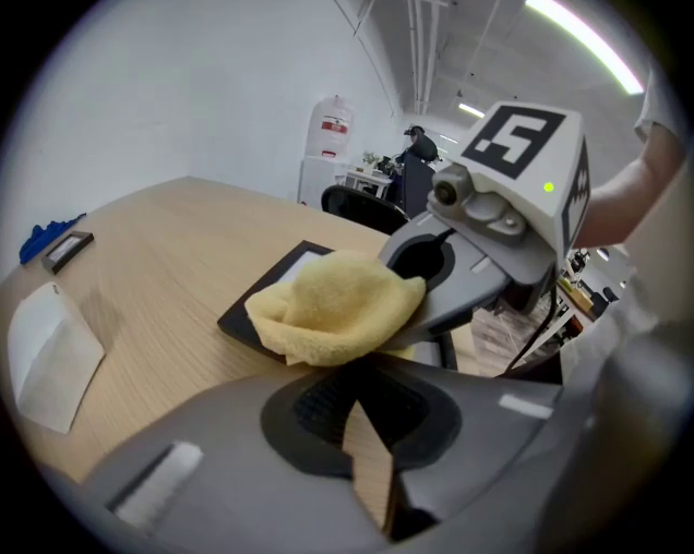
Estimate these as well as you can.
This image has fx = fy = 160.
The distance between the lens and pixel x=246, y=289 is 15.5 cm.
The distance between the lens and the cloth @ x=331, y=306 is 8.2 cm.
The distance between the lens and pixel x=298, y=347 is 6.8 cm.
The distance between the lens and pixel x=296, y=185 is 119.0 cm.
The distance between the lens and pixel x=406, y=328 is 9.4 cm.
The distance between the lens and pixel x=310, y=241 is 25.2 cm.
